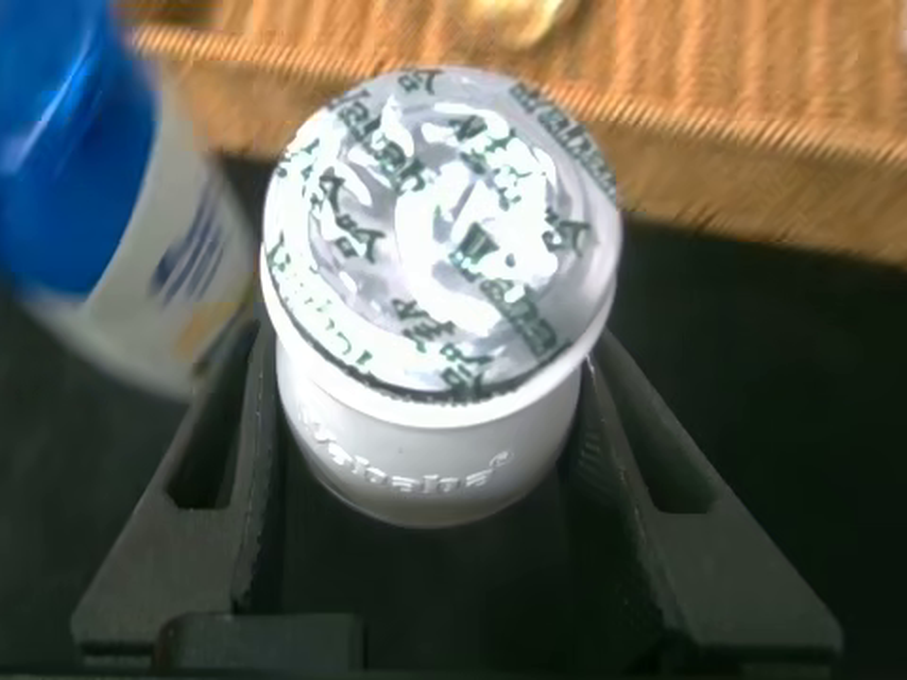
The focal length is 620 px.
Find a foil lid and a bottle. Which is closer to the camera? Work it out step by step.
Foil lid: at (443, 218), depth ≈ 7.2 cm
Bottle: at (44, 121), depth ≈ 10.1 cm
Comparison: 7.2 < 10.1
Answer: foil lid
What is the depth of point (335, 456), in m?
0.087
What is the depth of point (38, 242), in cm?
11.7
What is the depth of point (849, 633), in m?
0.207
